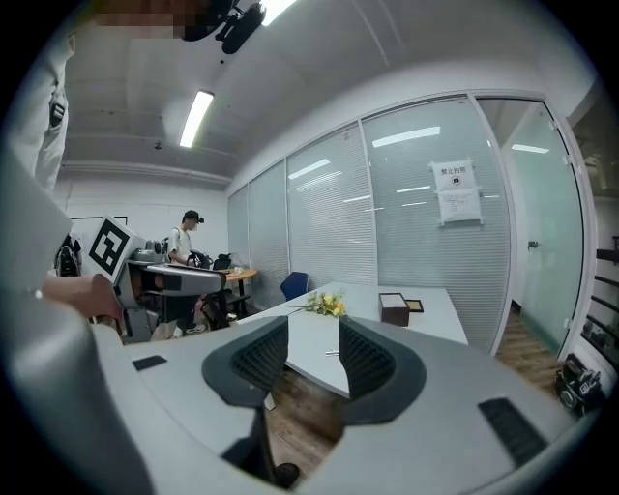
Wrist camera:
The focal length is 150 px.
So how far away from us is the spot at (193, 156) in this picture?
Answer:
Approximately 2.56m.
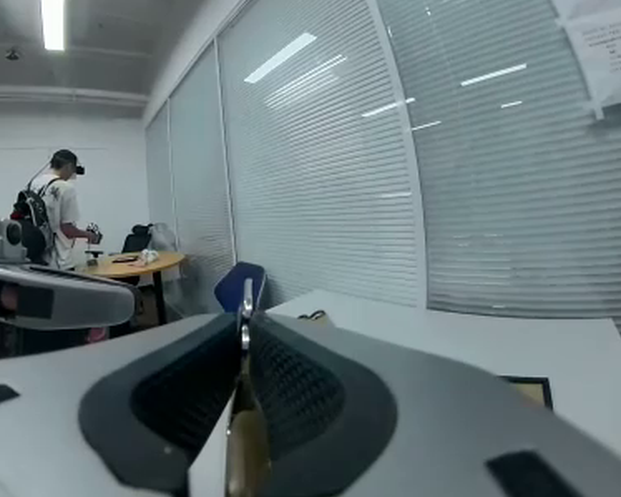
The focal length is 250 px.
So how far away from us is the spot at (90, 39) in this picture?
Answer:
Approximately 1.71m.
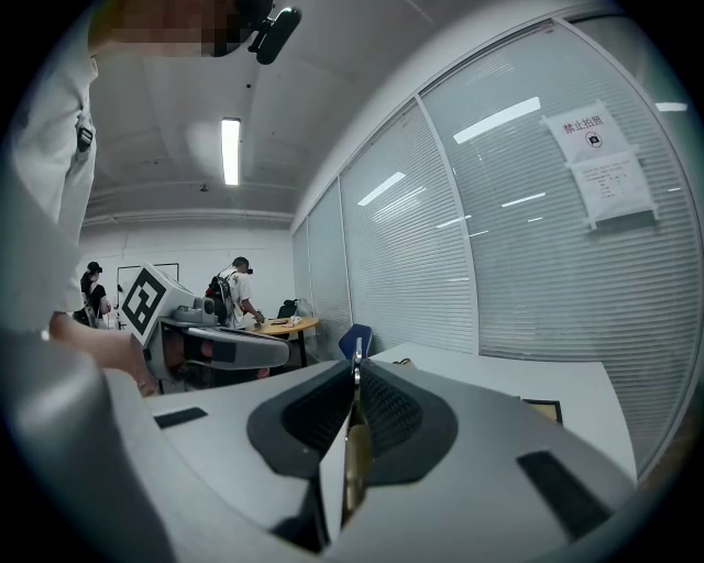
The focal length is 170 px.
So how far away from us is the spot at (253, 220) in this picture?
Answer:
Approximately 3.31m.
